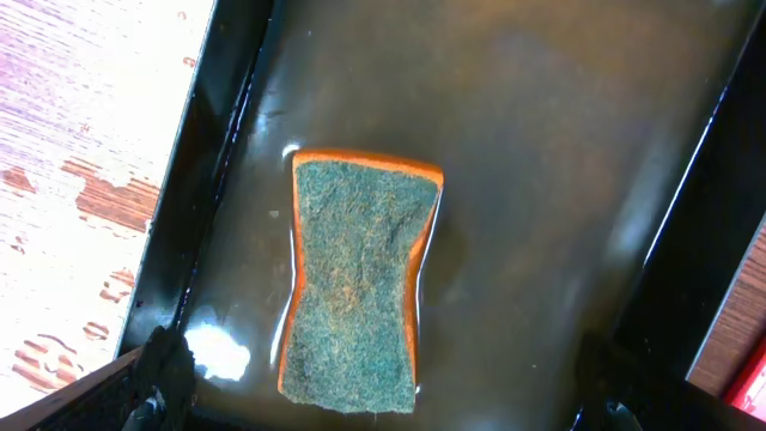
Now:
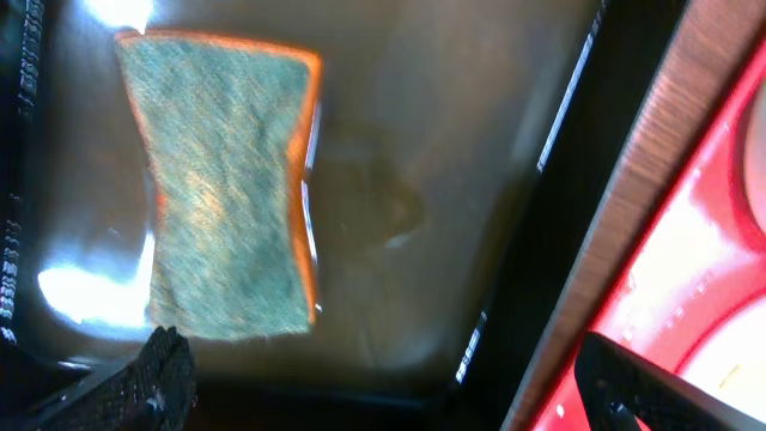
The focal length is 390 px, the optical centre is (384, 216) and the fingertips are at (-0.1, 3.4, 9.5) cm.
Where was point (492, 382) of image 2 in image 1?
out of view
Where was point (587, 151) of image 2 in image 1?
[694, 267]
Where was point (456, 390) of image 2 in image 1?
out of view
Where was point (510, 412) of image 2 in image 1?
out of view
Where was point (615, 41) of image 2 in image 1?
[726, 159]
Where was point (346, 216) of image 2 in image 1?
[451, 306]
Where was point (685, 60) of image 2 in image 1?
out of view
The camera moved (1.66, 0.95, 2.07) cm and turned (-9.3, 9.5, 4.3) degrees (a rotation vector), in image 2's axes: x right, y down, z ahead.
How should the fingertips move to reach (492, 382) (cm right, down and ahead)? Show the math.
In image 1: out of view, so can't triangulate
Depth by eye ≈ 16.1 cm
Right of the camera = (x - centre x) * depth / focal length = (492 - 384) * 16.1 / 390 = 4.5 cm
Down from the camera = (y - centre y) * depth / focal length = (382 - 216) * 16.1 / 390 = 6.9 cm
From the fingertips = (right, down, depth) - fingertips = (4.5, 6.9, 16.1) - (-0.1, 3.4, 9.5) = (4.6, 3.5, 6.6) cm
Between the fingers? no
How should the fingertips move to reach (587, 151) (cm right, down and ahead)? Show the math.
In image 1: (694, 267)
Lens distortion: small
Without the rotation = (694, 267) rotated by (9.3, -9.5, -4.3) degrees = (600, 183)
Disparity in y = 183 - 151 = 32 px
Pixels from centre = 183 - 216 = -33 px
Depth = (focal length * move down - pixels from centre * move ahead) / disparity = (390 * 0.95 - (-33) * 2.07) / 32 = (370.5 - (-68.31)) / 32 = 438.81 / 32 = 13.7 cm
Right of the camera = (x - centre x) * depth / focal length = (587 - 384) * 13.7 / 390 = 7.1 cm
Down from the camera = (y - centre y) * depth / focal length = (151 - 216) * 13.7 / 390 = -2.3 cm
From the fingertips = (right, down, depth) - fingertips = (7.1, -2.3, 13.7) - (-0.1, 3.4, 9.5) = (7.2, -5.7, 4.2) cm
Between the fingers? no
